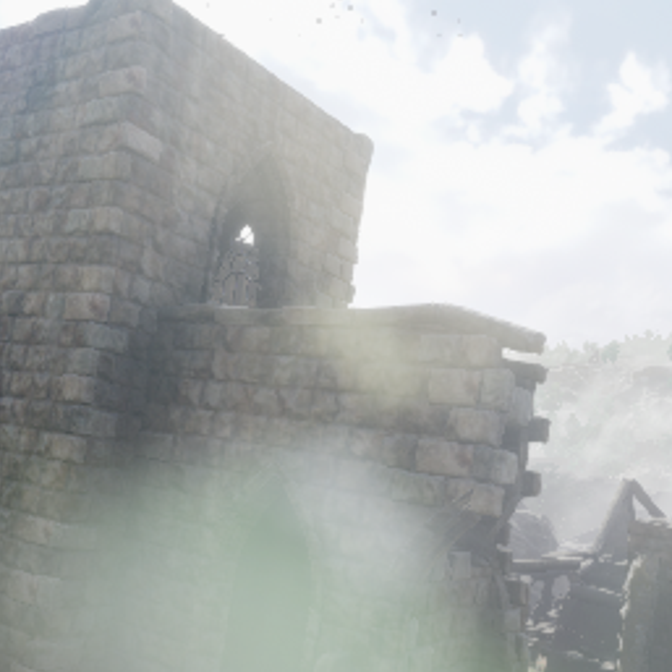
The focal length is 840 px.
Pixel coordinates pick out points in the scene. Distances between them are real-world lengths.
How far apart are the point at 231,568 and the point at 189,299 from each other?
4.46 meters

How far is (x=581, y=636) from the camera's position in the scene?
27177mm

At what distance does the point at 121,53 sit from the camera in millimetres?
12996

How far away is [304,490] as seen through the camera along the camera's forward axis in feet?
35.5

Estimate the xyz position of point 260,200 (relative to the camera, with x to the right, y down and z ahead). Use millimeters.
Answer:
(-1618, -2865, 18590)

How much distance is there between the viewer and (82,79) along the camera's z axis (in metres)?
13.5

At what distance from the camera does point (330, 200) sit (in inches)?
651

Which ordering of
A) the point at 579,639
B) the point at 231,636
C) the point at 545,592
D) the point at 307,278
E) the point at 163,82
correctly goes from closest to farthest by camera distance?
the point at 163,82 < the point at 231,636 < the point at 307,278 < the point at 579,639 < the point at 545,592

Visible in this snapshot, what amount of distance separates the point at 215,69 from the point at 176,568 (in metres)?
7.90

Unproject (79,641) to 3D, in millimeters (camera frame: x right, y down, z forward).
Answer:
(-3733, 4488, 11940)

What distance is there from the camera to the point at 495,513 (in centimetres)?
921

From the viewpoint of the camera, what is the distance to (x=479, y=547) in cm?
1261

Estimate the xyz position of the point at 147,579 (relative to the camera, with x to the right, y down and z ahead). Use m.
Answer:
(-2.77, 3.61, 12.13)

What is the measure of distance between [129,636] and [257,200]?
32.6ft

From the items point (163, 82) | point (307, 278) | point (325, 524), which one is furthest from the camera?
point (307, 278)

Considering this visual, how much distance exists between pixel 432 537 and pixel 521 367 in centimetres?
412

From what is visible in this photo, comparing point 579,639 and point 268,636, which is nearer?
point 268,636

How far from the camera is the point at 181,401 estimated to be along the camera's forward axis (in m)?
12.5

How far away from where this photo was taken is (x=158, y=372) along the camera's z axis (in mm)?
12863

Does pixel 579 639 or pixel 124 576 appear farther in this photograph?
pixel 579 639

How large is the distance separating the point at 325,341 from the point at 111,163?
14.0 feet

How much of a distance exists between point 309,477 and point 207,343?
2776mm

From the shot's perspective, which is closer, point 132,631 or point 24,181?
point 132,631
